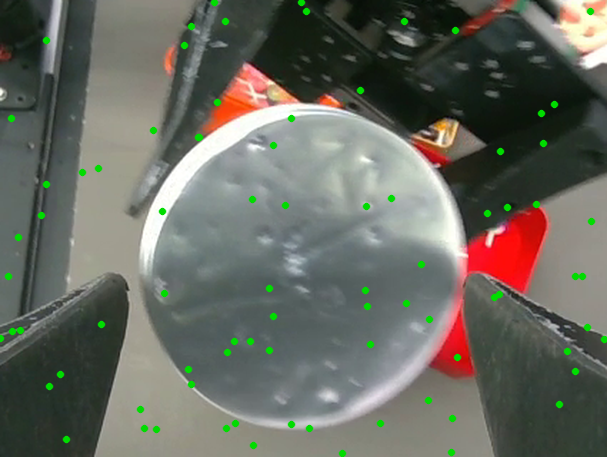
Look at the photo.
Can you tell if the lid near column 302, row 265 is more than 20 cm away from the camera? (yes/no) no
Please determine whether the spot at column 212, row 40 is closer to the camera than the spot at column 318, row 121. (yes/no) no
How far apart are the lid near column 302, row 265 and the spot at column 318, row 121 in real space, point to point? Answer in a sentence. The distance from the lid near column 302, row 265 to the spot at column 318, row 121 is 3.7 cm.
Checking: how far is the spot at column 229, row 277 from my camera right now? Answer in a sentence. Looking through the camera, the spot at column 229, row 277 is about 13.9 cm away.
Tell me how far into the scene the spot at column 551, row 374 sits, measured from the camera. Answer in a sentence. Looking through the camera, the spot at column 551, row 374 is about 9.8 cm away.
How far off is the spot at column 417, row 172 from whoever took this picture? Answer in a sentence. In this image, the depth of the spot at column 417, row 172 is roughly 14.6 cm.
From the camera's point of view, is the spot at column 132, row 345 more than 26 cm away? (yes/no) yes
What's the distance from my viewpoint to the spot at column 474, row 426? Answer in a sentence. The distance from the camera to the spot at column 474, row 426 comes out to 54.6 cm.
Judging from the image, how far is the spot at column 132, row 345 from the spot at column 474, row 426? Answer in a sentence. The real-world distance between the spot at column 132, row 345 and the spot at column 474, row 426 is approximately 33.9 cm.
